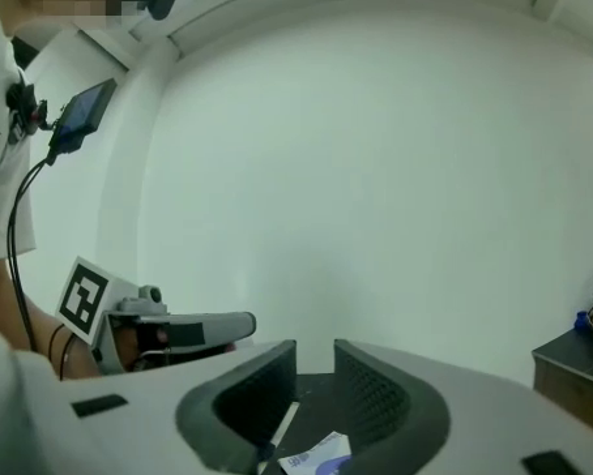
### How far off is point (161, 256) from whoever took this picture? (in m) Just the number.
0.758

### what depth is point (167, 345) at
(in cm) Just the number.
14.7

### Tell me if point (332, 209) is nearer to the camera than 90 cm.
yes

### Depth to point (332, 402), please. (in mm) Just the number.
329

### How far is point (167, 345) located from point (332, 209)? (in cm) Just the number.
51.5

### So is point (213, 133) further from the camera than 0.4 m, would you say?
yes

